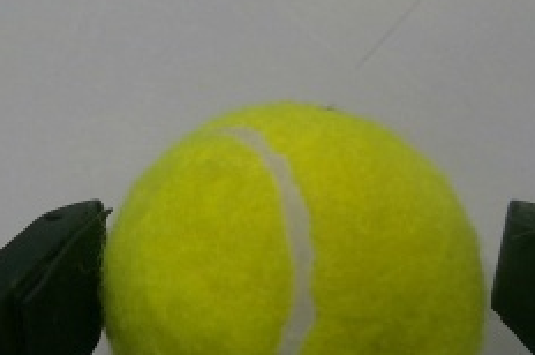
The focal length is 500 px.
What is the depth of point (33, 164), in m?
0.171
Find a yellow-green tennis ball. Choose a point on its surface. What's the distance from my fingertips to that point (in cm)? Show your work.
Where the fingertips would meet: at (301, 243), depth ≈ 11.2 cm
Yellow-green tennis ball: at (294, 280), depth ≈ 5.8 cm
Ahead = object depth - fingertip depth = 5.8 - 11.2 = -5.4 cm
Right of the fingertips ≈ -0.5 cm
Down from the fingertips ≈ 0.1 cm
Straight-line distance = √(ahead² + right² + down²) = √((-5.4)² + (-0.5)² + 0.1²) = 5.4 cm
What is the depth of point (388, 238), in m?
0.060
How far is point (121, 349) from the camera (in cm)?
7.2
